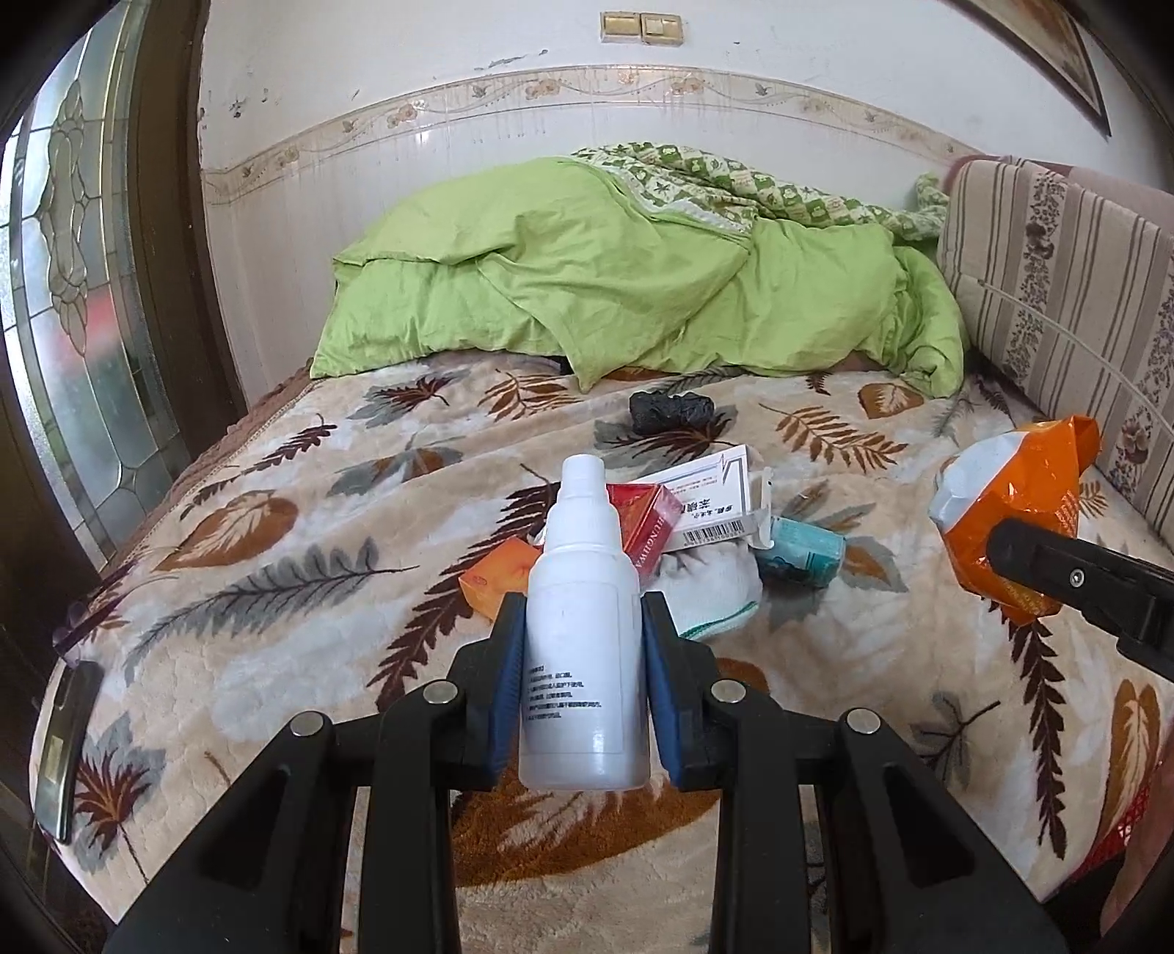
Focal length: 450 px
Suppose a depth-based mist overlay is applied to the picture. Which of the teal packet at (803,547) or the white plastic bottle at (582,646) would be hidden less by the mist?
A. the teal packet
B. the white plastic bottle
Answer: B
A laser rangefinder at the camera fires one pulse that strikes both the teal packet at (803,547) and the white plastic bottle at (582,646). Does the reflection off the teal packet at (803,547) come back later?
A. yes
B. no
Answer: A
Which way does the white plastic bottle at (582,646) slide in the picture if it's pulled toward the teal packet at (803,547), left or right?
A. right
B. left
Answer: A
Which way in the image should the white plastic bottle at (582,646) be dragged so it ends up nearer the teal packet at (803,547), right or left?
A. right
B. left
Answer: A
